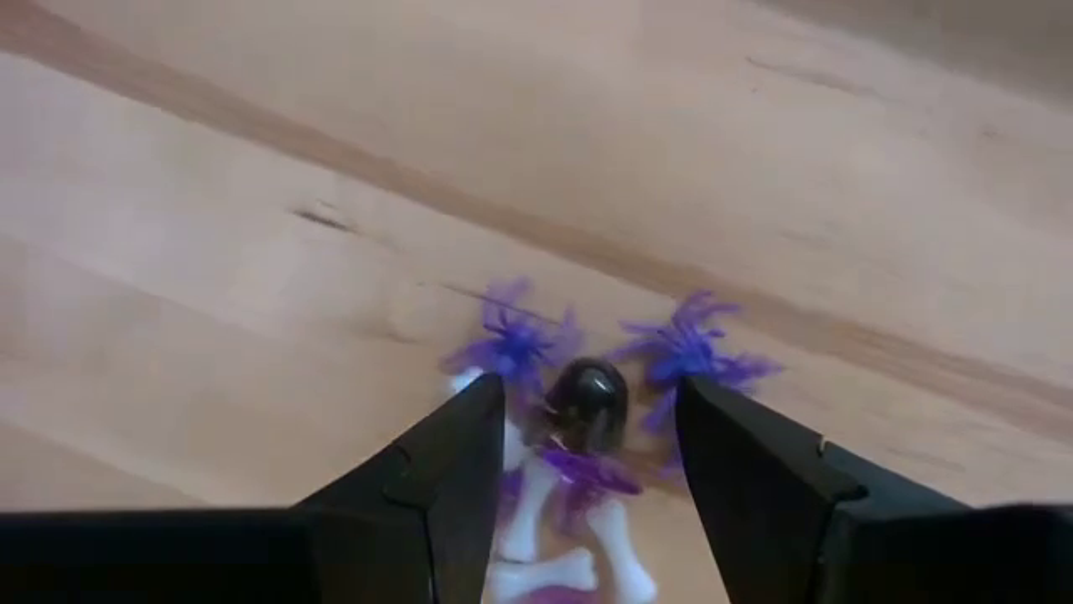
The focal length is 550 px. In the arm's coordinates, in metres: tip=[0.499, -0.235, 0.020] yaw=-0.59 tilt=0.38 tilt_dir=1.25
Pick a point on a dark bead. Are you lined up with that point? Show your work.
Dark bead: at (587, 400)
Where the gripper would land: (599, 385)
Offset right in the picture ≈ -0.003 m
Offset up in the picture ≈ -0.003 m
Picture right, in the arm's axes = (cos(yaw), sin(yaw)) = (cos(-0.59), sin(-0.59)) = (0.831, -0.556)
Picture up, in the arm's axes = (-sin(yaw), cos(yaw)) = (0.556, 0.831)
Move = offset right * picture right + offset up * picture up = -0.003 * (0.831, -0.556) + (-0.003) * (0.556, 0.831) = (-0.004, -0.001) m
New position = tip + move = (0.499, -0.235) + (-0.004, -0.001) = (0.495, -0.236) m
Length of the move = sqrt((-0.004)^2 + (-0.001)^2) = 0.004 m
Lined up (within 0.02 m)? 0.004 < 0.02, so yes
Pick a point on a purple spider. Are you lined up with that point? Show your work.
Purple spider: at (527, 344)
Where the gripper would land: (599, 385)
Offset right in the picture ≈ -0.017 m
Offset up in the picture ≈ 0.009 m
Picture right, in the arm's axes = (cos(yaw), sin(yaw)) = (cos(-0.59), sin(-0.59)) = (0.831, -0.556)
Picture up, in the arm's axes = (-sin(yaw), cos(yaw)) = (0.556, 0.831)
Move = offset right * picture right + offset up * picture up = -0.017 * (0.831, -0.556) + 0.009 * (0.556, 0.831) = (-0.009, 0.017) m
New position = tip + move = (0.499, -0.235) + (-0.009, 0.017) = (0.490, -0.218) m
Length of the move = sqrt((-0.009)^2 + 0.017^2) = 0.019 m
Lined up (within 0.02 m)? 0.019 < 0.02, so yes
